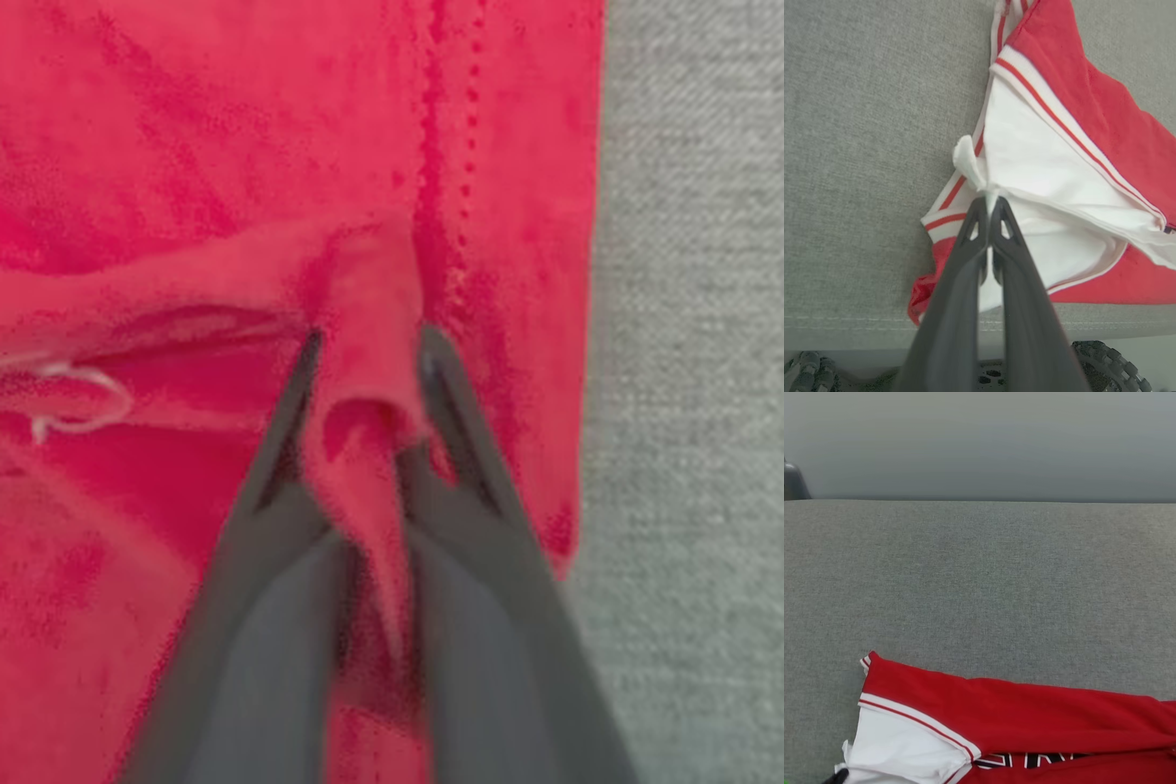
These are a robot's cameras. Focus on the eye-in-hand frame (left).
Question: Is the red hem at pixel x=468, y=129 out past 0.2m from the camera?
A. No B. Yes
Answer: A.

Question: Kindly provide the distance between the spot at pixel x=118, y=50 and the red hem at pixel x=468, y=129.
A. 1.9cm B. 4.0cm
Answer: B.

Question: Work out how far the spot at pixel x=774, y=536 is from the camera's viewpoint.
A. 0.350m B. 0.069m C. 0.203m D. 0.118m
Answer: D.

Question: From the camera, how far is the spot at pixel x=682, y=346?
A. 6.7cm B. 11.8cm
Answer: B.

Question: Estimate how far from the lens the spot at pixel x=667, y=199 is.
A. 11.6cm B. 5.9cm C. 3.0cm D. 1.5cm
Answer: A.

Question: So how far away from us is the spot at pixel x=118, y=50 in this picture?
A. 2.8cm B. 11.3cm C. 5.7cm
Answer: B.

